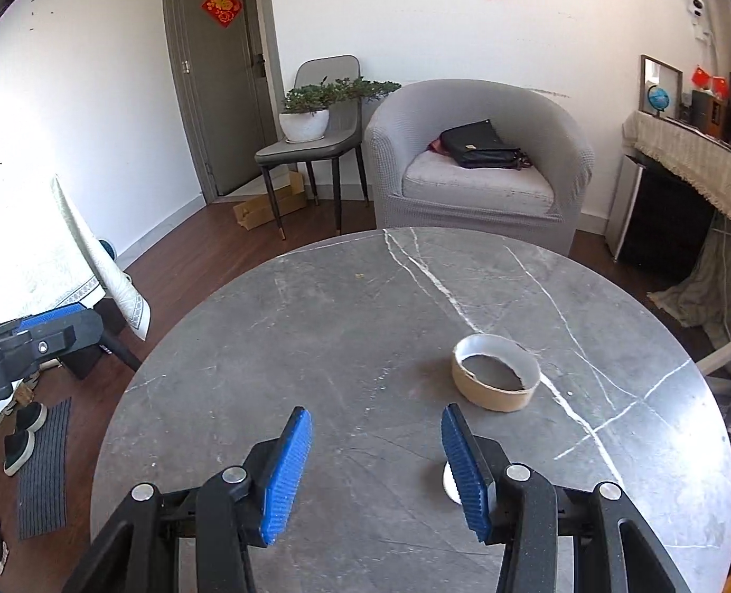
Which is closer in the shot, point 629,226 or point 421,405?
point 421,405

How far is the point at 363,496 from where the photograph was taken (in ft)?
0.47

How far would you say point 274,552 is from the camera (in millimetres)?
120

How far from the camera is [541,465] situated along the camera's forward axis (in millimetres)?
141

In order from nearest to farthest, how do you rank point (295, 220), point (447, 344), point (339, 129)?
point (447, 344), point (339, 129), point (295, 220)

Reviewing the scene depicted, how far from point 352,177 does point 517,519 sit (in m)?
1.80

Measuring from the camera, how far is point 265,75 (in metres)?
2.22

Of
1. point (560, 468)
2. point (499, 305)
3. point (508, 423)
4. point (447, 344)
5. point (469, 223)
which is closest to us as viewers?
point (560, 468)

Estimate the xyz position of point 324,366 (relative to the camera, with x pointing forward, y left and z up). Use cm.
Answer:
(21.5, 2.8, -4.8)

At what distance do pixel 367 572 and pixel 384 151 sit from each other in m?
0.97

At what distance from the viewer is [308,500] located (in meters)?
0.14

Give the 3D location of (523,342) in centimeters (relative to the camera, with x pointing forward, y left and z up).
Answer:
(21.3, -11.4, -3.2)

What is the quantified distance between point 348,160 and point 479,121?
736mm

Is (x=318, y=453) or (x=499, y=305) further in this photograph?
(x=499, y=305)

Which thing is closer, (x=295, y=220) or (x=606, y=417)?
(x=606, y=417)

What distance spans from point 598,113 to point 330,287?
1542mm

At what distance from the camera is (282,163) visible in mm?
1237

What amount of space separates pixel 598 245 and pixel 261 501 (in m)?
1.67

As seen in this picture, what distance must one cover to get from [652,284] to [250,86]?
2.97 metres

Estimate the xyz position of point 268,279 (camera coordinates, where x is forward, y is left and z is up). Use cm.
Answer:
(30.7, 9.5, 1.8)

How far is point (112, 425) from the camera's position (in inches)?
7.24

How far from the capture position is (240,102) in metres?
2.11

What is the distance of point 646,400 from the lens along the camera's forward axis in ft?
0.51
